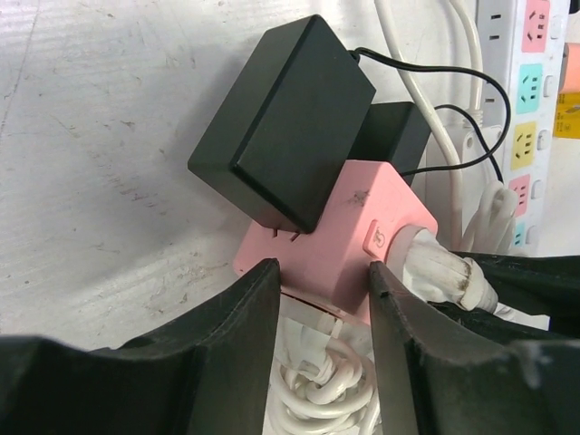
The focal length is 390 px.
If the pink socket cube at (374, 206) and the black adapter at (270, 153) traded places in a tray, with the black adapter moving to where the pink socket cube at (374, 206) is, which way in the image would the black adapter move, left or right? -> Right
Would pulling the black adapter toward the pink socket cube at (374, 206) mean dragging it to the right in the image? -> Yes
